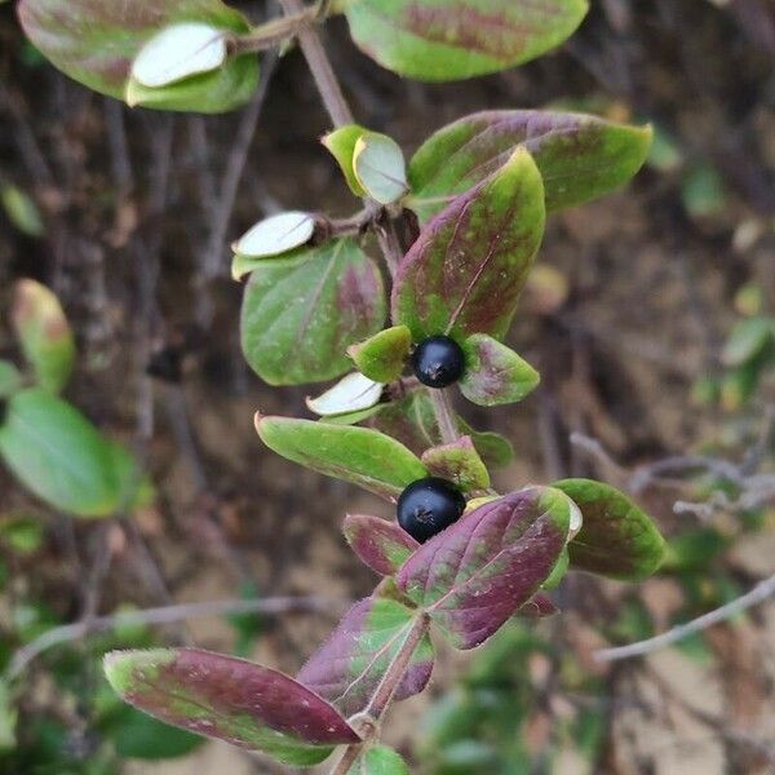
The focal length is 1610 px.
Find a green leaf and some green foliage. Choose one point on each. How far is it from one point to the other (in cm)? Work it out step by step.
Green leaf: pixel (229, 703), depth: about 15.6 cm
Green foliage: pixel (548, 141), depth: about 18.5 cm
Offset in the image plane: about 6.8 cm
Depth offset = 18.5 - 15.6 = 2.9 cm
Straight-line distance = sqrt(offset in the image plane^2 + depth offset^2) = sqrt(6.8^2 + 2.9^2) = 7.4 cm
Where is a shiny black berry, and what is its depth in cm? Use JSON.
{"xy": [429, 508], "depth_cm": 16.4}
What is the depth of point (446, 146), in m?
0.190
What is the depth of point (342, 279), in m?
0.194
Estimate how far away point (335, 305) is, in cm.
19.6
